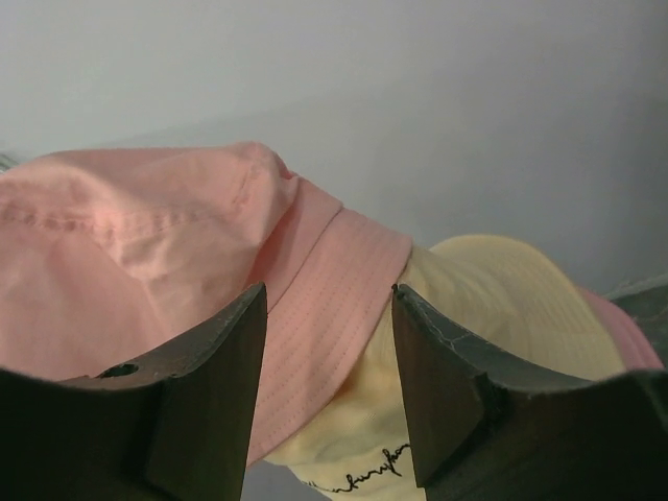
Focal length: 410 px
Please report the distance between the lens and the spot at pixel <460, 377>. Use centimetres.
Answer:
7.2 centimetres.
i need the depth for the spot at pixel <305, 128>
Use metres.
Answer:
0.552 metres.
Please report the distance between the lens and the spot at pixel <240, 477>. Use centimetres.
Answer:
10.3 centimetres.
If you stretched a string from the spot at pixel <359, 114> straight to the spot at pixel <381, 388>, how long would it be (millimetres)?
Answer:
401 millimetres.
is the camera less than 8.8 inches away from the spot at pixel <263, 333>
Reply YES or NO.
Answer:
YES.
